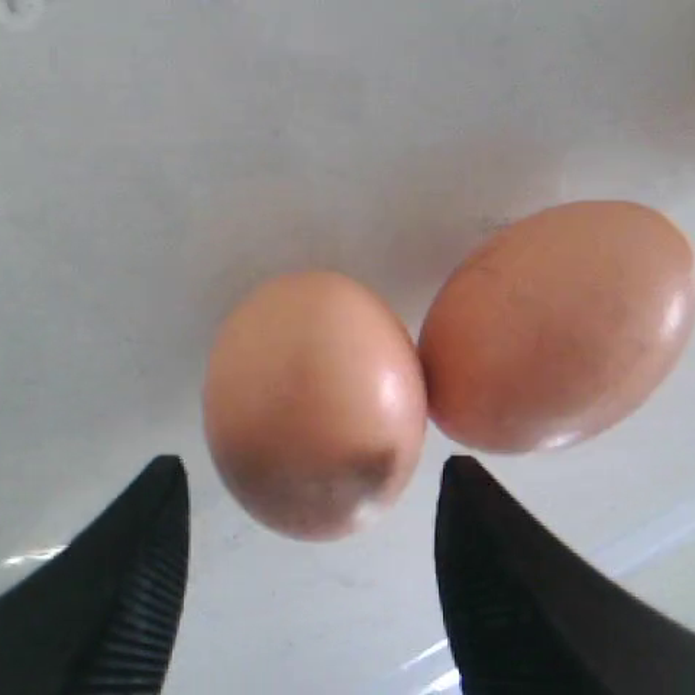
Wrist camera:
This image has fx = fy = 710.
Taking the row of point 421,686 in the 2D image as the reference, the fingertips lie above it.
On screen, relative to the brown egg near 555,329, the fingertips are lower.
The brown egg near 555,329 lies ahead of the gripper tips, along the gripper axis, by 0.015 meters.
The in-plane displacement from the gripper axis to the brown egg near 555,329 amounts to 0.041 meters right and 0.026 meters up.
